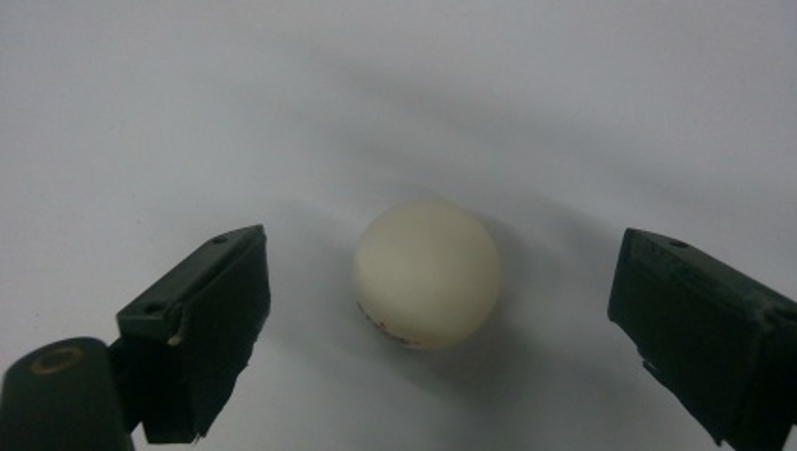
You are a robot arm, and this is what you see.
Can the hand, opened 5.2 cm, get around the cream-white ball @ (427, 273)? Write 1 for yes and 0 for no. 1
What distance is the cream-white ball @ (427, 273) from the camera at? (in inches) 3.8 in.
